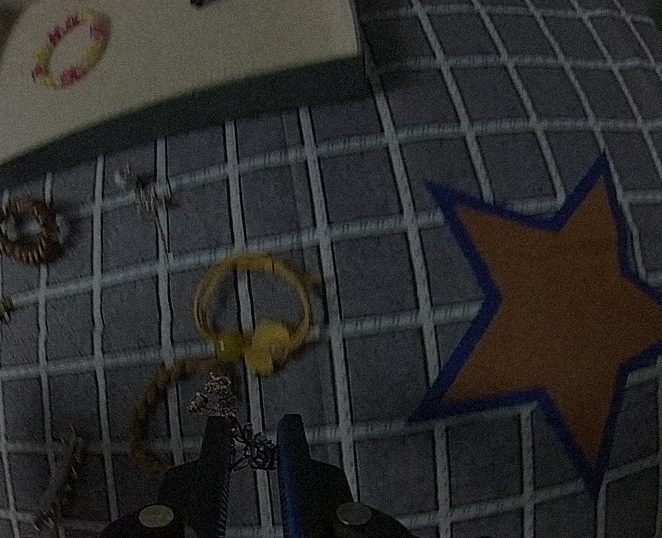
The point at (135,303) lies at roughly 199 millimetres from the camera.
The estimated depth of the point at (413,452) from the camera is 172 millimetres.
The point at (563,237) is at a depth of 188 millimetres.
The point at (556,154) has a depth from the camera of 199 millimetres.
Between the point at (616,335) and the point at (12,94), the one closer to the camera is the point at (616,335).
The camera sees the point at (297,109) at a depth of 217 millimetres.
